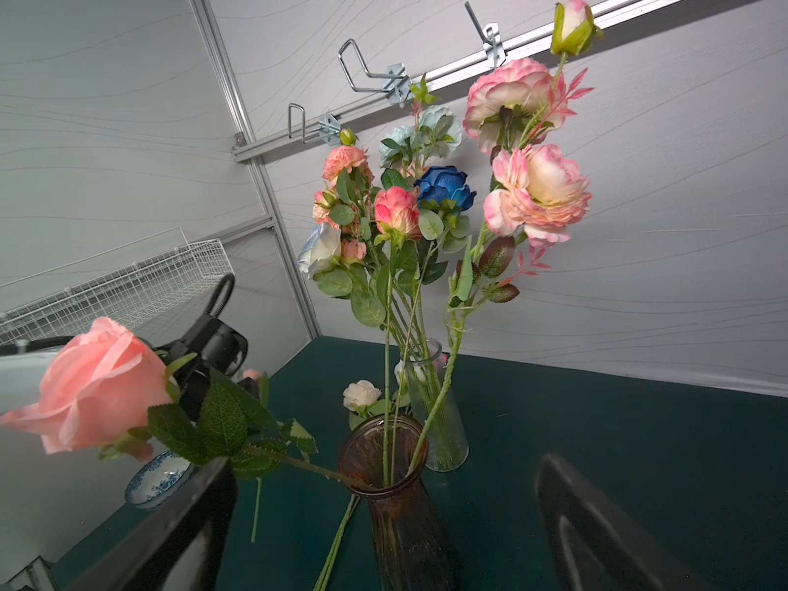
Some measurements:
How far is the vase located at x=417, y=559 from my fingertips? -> approx 358 mm
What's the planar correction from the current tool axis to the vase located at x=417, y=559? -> right 40 mm / down 326 mm
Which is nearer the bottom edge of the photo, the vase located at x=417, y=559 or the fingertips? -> the vase located at x=417, y=559
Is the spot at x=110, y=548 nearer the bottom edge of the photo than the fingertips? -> yes
